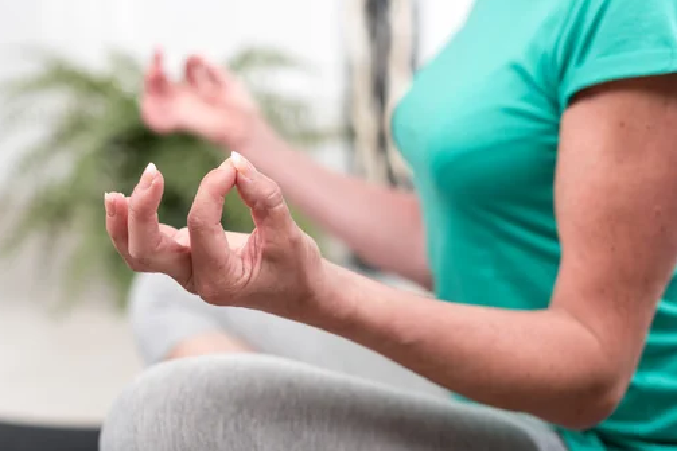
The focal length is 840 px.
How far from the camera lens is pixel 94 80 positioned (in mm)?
1735

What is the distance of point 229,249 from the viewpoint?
0.44 m

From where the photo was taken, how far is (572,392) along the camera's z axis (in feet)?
1.76

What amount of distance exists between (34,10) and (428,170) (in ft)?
6.24

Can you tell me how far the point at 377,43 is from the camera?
5.96 feet

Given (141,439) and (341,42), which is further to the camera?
(341,42)

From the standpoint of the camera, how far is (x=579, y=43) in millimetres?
556

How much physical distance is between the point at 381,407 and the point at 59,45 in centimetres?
197

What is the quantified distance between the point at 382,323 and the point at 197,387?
15 centimetres

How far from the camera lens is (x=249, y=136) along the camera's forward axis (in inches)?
36.7

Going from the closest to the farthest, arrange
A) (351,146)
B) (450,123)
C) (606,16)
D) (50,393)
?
(606,16) < (450,123) < (50,393) < (351,146)

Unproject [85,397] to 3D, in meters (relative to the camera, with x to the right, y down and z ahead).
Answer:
(-0.45, 0.31, 1.49)

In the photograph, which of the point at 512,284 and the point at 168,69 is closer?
the point at 512,284

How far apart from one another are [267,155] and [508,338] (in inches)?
18.1

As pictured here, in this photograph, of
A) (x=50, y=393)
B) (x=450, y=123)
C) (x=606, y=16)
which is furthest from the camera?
(x=50, y=393)

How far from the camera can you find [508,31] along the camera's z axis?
656 millimetres

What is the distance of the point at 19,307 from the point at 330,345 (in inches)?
48.1

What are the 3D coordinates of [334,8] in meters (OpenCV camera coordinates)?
(-0.01, -0.54, 2.09)

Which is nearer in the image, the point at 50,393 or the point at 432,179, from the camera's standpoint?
the point at 432,179

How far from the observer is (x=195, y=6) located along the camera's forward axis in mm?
2220

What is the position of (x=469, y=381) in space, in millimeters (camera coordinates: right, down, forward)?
(83, 99, 534)

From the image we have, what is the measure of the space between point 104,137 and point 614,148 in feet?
4.14

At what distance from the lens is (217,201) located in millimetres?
418
